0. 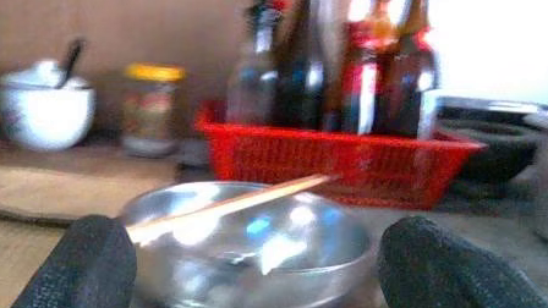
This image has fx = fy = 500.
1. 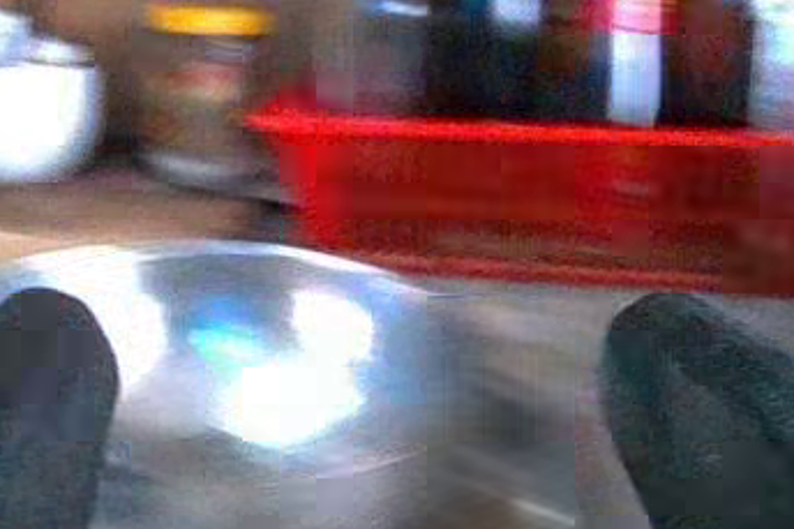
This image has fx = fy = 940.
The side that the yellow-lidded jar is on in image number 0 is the left.
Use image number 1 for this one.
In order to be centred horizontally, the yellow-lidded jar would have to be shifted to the right.
